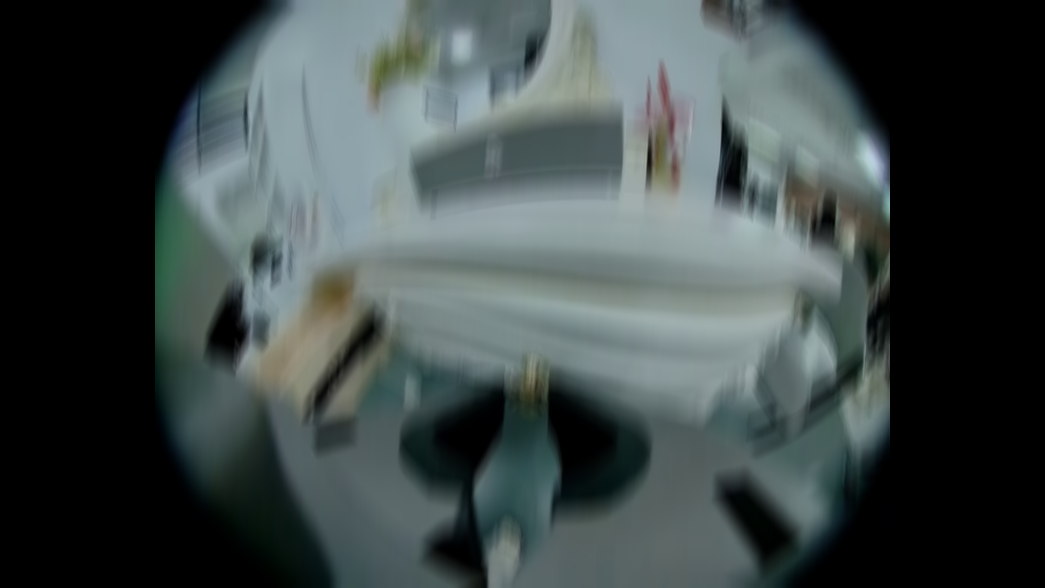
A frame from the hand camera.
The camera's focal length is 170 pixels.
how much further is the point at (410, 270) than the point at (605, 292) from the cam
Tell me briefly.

Estimated 28 millimeters.

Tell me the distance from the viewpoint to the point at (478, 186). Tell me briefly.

Roughly 168 millimeters from the viewpoint.

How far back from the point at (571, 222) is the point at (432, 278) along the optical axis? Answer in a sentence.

The gap is 45 millimeters.

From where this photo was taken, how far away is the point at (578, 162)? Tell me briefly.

Around 130 millimeters.

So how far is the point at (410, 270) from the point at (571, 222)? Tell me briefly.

Just about 118 millimeters.

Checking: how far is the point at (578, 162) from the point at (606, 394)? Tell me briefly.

~180 millimeters

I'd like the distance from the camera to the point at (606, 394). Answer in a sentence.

The camera is 79 millimeters from the point at (606, 394).

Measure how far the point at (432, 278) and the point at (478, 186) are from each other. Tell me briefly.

Straight line: 122 millimeters.

